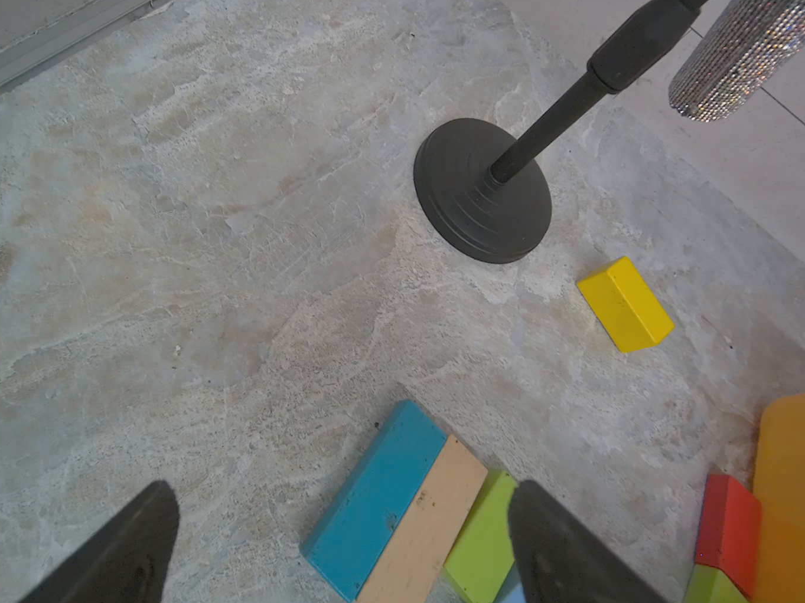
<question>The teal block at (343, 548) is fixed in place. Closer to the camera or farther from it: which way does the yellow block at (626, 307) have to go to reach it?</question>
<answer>Closer.</answer>
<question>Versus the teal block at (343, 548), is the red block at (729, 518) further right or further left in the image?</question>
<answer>Right.</answer>
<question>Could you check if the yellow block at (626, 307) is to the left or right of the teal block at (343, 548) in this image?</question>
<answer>Right.</answer>
